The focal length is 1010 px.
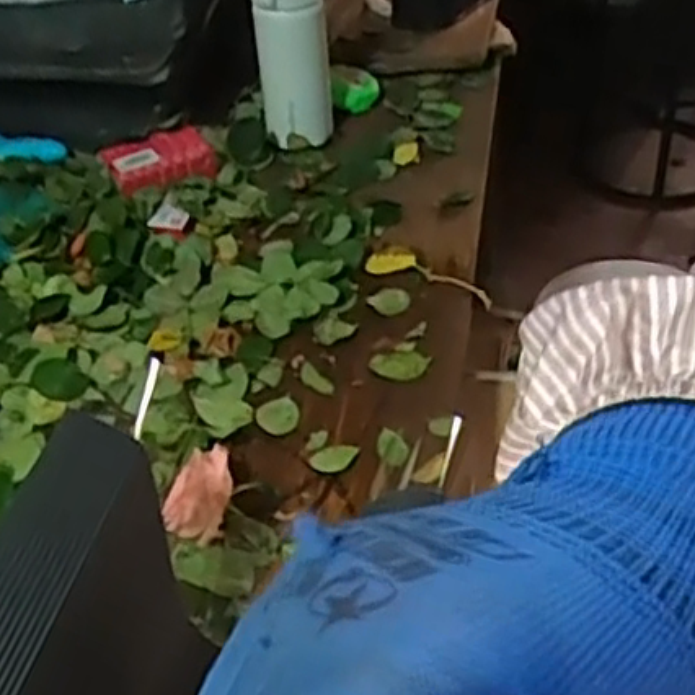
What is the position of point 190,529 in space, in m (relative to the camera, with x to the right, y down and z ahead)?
(-0.109, 0.126, 0.694)

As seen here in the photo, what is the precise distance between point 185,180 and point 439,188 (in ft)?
0.848

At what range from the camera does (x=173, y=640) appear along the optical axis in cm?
61.9

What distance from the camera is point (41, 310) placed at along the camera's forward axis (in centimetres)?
89.5

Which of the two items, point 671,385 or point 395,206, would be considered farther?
point 395,206

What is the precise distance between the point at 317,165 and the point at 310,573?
89.8cm

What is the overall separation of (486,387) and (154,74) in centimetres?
44.9

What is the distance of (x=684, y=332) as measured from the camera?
0.284 m

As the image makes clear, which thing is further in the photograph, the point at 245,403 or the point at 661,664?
the point at 245,403

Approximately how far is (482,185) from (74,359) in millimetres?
449

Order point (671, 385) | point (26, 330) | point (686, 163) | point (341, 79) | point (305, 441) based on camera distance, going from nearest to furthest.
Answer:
point (671, 385) < point (305, 441) < point (26, 330) < point (341, 79) < point (686, 163)

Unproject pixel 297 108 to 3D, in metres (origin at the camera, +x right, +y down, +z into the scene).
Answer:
(-0.052, -0.249, 1.056)

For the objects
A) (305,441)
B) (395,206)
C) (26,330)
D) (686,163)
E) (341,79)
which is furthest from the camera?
(686,163)

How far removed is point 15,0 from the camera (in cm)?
99.2

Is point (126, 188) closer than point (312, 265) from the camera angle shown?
No

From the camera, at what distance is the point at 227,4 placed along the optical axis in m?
1.115

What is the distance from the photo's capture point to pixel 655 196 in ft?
7.770

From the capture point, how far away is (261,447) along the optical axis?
776 millimetres

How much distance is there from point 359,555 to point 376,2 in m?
1.245

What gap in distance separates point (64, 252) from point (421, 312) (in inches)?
13.40

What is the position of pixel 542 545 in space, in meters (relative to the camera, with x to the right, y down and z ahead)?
(0.036, 0.037, 0.188)

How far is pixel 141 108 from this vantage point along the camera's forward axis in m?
1.059

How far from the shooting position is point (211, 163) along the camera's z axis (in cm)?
105.4
